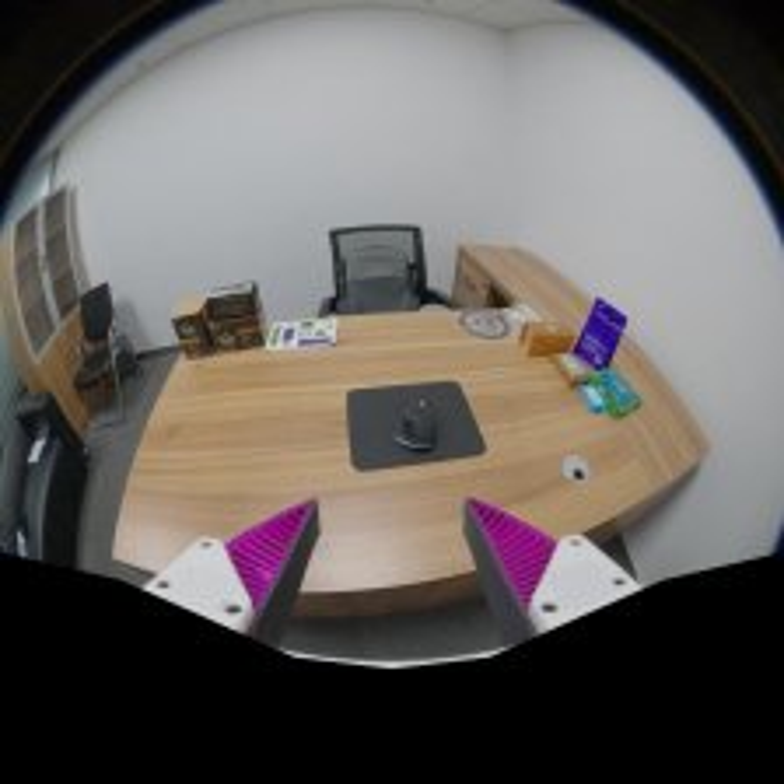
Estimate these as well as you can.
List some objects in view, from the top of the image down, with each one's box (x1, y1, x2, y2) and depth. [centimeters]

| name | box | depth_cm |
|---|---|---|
| black mesh office chair | [318, 224, 458, 318] | 120.4 |
| wooden cabinet | [452, 248, 511, 308] | 148.3 |
| brown cardboard box | [206, 280, 262, 326] | 68.2 |
| blue packet | [570, 298, 626, 371] | 72.5 |
| brown cardboard box | [172, 298, 214, 357] | 65.4 |
| white printed paper | [504, 301, 542, 322] | 96.6 |
| brown cardboard box | [210, 315, 266, 354] | 73.9 |
| brown cardboard box | [518, 322, 574, 357] | 75.3 |
| green packet | [588, 368, 640, 416] | 64.6 |
| black mouse pad | [346, 382, 486, 469] | 63.0 |
| blue packet | [581, 385, 606, 413] | 65.4 |
| black computer mouse | [396, 399, 438, 452] | 56.7 |

